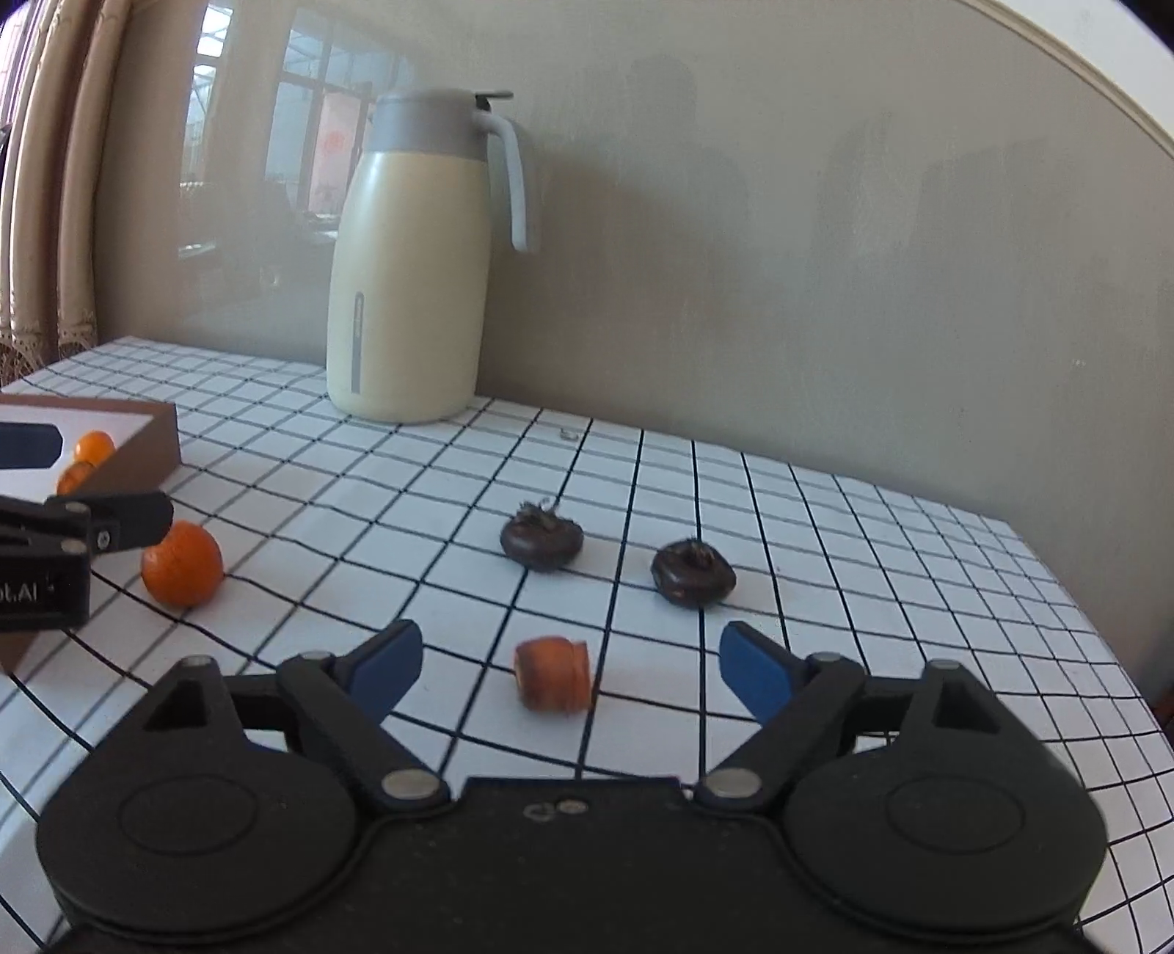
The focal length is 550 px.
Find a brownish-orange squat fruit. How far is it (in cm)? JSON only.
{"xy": [552, 667], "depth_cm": 19.6}
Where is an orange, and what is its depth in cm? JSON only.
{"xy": [185, 564], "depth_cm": 19.7}
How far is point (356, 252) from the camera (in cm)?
36.3
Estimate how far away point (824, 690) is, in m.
0.08
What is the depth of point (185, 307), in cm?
54.7
